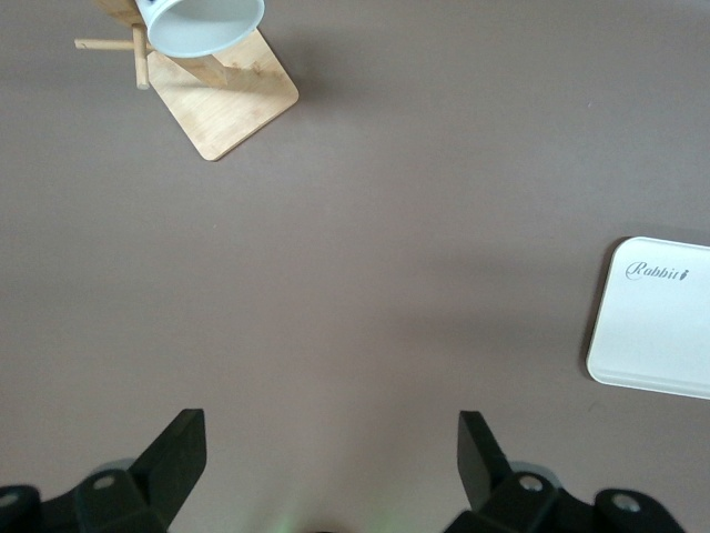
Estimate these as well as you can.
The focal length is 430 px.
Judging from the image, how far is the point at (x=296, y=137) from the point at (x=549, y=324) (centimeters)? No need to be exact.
Straight line: 45cm.
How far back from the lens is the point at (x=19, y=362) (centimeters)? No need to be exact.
The camera is 66cm from the point at (x=19, y=362).
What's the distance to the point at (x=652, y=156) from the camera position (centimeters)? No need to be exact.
Roughly 59cm.
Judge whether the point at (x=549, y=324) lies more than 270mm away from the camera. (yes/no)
yes
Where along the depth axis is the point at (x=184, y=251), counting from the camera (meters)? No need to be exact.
Looks like 0.63m.
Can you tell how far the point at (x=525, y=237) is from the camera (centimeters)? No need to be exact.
Approximately 61cm.
